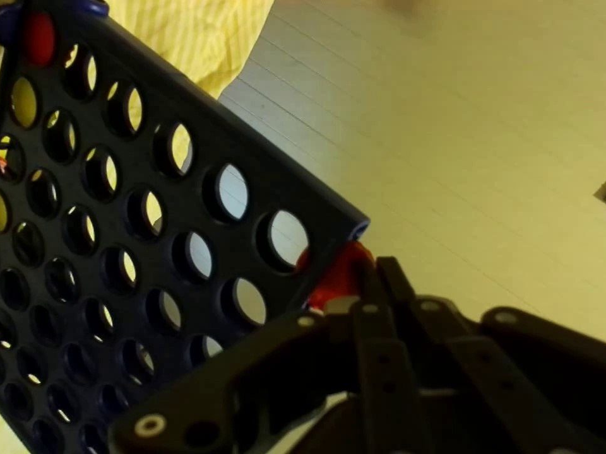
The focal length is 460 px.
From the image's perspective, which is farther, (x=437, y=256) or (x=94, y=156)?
(x=437, y=256)

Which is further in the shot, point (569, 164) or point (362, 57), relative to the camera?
point (362, 57)

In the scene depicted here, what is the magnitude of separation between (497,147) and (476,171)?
9.0 centimetres

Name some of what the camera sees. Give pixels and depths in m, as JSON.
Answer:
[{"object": "orange disc", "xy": [340, 278], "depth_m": 0.171}, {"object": "blue board", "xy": [154, 260], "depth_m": 0.213}]

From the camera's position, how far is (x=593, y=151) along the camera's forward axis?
49.86 inches

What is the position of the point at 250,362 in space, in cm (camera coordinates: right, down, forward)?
(-1.2, 3.0, 10.2)

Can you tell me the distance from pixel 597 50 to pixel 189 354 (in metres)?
1.373

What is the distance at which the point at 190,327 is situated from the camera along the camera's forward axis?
0.211 m

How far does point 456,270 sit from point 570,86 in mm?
618

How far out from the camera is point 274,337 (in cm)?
11.1

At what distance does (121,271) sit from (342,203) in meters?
0.130

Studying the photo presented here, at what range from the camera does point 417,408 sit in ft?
0.270

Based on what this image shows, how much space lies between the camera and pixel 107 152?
217mm

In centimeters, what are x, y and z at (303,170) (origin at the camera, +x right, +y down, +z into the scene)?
(0.0, -2.1, 17.6)

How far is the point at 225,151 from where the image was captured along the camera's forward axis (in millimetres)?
184

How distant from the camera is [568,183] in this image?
4.301ft

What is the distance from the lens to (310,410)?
12.0 centimetres

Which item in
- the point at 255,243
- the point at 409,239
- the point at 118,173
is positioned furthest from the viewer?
the point at 409,239
